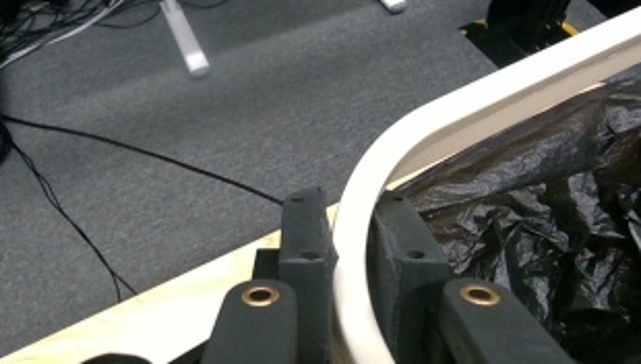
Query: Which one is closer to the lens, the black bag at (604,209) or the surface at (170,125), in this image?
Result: The black bag at (604,209).
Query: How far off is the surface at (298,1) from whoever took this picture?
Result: About 1.70 metres.
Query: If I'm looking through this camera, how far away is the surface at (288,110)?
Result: About 1.39 metres.
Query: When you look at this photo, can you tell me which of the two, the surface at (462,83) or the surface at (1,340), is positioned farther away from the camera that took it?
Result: The surface at (462,83).
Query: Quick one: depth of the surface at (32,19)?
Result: About 1.65 metres.
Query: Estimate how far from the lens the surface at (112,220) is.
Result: About 1.18 metres.
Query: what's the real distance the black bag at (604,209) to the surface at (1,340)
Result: About 1.25 metres.
